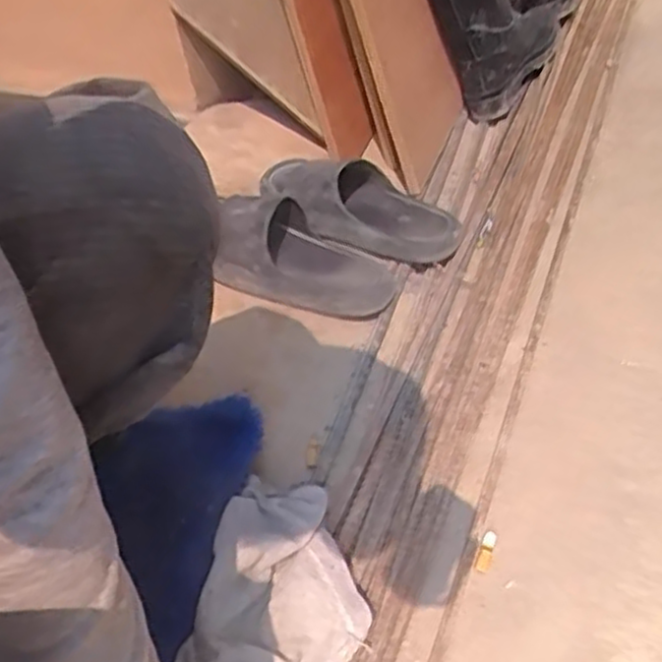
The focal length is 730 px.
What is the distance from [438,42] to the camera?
3.387 ft

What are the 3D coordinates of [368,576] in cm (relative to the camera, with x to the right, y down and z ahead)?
(3.0, 19.9, 58.7)

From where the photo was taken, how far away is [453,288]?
844 millimetres

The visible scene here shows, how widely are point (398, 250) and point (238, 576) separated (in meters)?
0.441

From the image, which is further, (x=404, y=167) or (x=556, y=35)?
(x=556, y=35)

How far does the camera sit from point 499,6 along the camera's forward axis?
1033mm

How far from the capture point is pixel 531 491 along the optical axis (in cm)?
64.8

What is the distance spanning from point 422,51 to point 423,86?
0.046 m

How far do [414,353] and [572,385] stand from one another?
0.526 ft

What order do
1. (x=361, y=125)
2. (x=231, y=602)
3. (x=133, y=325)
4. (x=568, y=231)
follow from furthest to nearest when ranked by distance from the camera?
(x=361, y=125) > (x=568, y=231) > (x=231, y=602) > (x=133, y=325)

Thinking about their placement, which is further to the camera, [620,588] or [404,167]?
[404,167]

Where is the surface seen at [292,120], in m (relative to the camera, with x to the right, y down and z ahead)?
(-0.053, -0.289, 1.024)

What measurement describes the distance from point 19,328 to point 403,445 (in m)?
0.460

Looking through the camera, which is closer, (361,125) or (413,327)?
(413,327)

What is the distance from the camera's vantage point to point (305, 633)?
53.0 centimetres

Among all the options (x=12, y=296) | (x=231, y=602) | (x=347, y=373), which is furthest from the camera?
(x=347, y=373)

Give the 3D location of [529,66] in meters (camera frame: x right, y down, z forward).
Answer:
(0.308, -0.409, 1.154)

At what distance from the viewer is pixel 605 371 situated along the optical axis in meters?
0.742

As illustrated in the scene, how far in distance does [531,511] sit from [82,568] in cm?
42.8

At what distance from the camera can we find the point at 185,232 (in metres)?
0.328

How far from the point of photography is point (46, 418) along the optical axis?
0.949 feet

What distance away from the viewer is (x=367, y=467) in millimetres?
658

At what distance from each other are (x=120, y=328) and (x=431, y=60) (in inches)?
33.19
